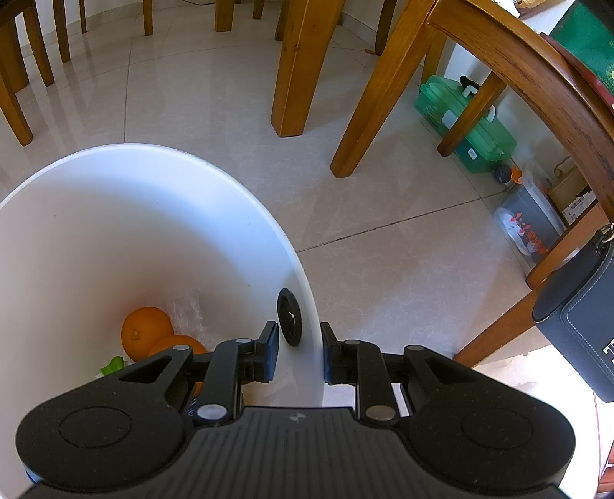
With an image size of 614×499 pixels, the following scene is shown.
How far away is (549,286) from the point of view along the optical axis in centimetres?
21.3
